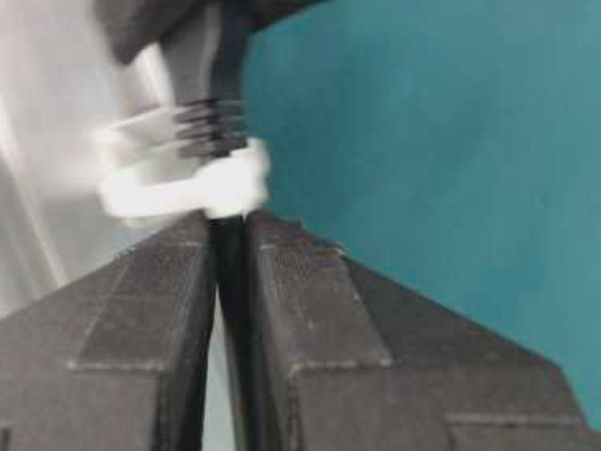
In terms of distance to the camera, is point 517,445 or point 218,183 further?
point 218,183

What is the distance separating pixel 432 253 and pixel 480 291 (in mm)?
17

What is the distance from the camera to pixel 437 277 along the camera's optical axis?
0.26 m

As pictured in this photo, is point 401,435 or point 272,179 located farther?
point 272,179

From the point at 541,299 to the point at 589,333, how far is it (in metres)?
0.02

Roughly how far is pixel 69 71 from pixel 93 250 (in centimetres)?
3.8

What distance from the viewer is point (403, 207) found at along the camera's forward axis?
25.3 cm

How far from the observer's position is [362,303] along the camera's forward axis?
104mm

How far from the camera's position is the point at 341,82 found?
9.55 inches

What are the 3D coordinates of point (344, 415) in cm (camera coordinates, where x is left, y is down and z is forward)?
(-0.3, 1.4, 7.9)

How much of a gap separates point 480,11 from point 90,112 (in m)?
0.10

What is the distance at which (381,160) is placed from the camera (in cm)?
24.9

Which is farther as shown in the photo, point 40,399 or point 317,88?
point 317,88

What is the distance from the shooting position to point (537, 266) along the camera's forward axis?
0.27 metres

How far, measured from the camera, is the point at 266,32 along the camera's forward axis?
23.4cm

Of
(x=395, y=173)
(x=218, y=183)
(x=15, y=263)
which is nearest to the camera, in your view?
(x=218, y=183)

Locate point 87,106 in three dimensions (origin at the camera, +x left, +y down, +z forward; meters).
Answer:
(0.044, -0.025, 0.214)

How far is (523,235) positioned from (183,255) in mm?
160

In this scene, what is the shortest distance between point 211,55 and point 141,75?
0.07m

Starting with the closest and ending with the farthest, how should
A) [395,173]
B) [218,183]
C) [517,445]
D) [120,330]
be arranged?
[517,445]
[120,330]
[218,183]
[395,173]

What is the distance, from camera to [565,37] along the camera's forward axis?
0.866 feet

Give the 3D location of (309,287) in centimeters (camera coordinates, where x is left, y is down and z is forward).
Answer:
(-0.1, 0.6, 11.0)

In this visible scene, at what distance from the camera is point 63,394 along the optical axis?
7.9 cm
